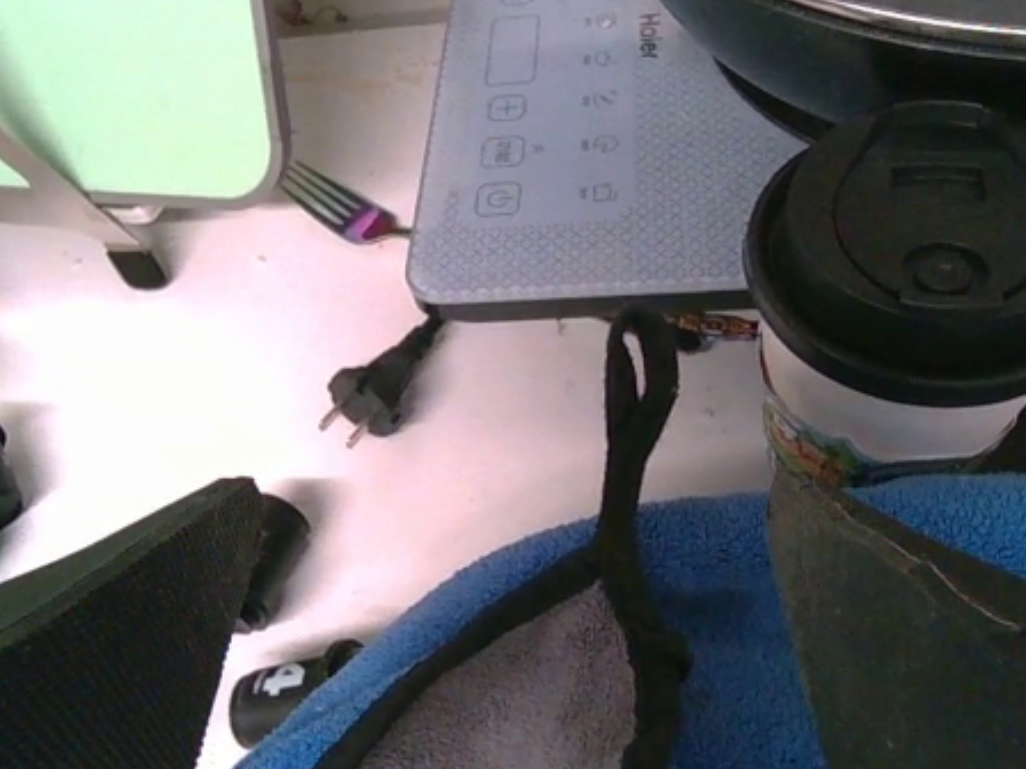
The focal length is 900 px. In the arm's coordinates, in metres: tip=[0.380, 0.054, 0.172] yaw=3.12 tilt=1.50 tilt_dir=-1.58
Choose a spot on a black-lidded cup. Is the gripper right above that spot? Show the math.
Black-lidded cup: pixel (930, 284)
Going straight down, the gripper lands at: (545, 653)
Offset right in the picture ≈ 0.095 m
Offset up in the picture ≈ 0.066 m
Picture right, in the arm's axes = (cos(yaw), sin(yaw)) = (cos(3.12), sin(3.12)) = (-1.000, 0.022)
Picture up, in the arm's axes = (-sin(yaw), cos(yaw)) = (-0.022, -1.000)
Move = offset right × picture right + offset up × picture up = 0.095 × (-1.000, 0.022) + 0.066 × (-0.022, -1.000) = (-0.096, -0.064) m
Target = tip + move = (0.380, 0.054) + (-0.096, -0.064) = (0.284, -0.010) m
Length of the move = √((-0.096)² + (-0.064)²) = 0.115 m
Lined up (within 0.02 m)? 0.115 ≥ 0.02, so no
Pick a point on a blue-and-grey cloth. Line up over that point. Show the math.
Blue-and-grey cloth: pixel (507, 754)
Going straight down, the gripper lands at: (545, 653)
Offset right in the picture ≈ -0.009 m
Offset up in the picture ≈ -0.022 m
Picture right, in the arm's axes = (cos(yaw), sin(yaw)) = (cos(3.12), sin(3.12)) = (-1.000, 0.022)
Picture up, in the arm's axes = (-sin(yaw), cos(yaw)) = (-0.022, -1.000)
Move = offset right × picture right + offset up × picture up = -0.009 × (-1.000, 0.022) + (-0.022) × (-0.022, -1.000) = (0.009, 0.022) m
Target = tip + move = (0.380, 0.054) + (0.009, 0.022) = (0.389, 0.076) m
Length of the move = √(0.009² + 0.022²) = 0.024 m
Lined up already (within 0.02 m)? 0.024 ≥ 0.02, so no
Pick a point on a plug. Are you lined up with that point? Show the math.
Plug: pixel (374, 387)
Going straight down, the gripper lands at: (545, 653)
Offset right in the picture ≈ -0.072 m
Offset up in the picture ≈ 0.125 m
Picture right, in the arm's axes = (cos(yaw), sin(yaw)) = (cos(3.12), sin(3.12)) = (-1.000, 0.022)
Picture up, in the arm's axes = (-sin(yaw), cos(yaw)) = (-0.022, -1.000)
Move = offset right × picture right + offset up × picture up = -0.072 × (-1.000, 0.022) + 0.125 × (-0.022, -1.000) = (0.069, -0.127) m
Target = tip + move = (0.380, 0.054) + (0.069, -0.127) = (0.449, -0.073) m
Length of the move = √(0.069² + (-0.127)²) = 0.145 m
Lined up (within 0.02 m)? 0.145 ≥ 0.02, so no
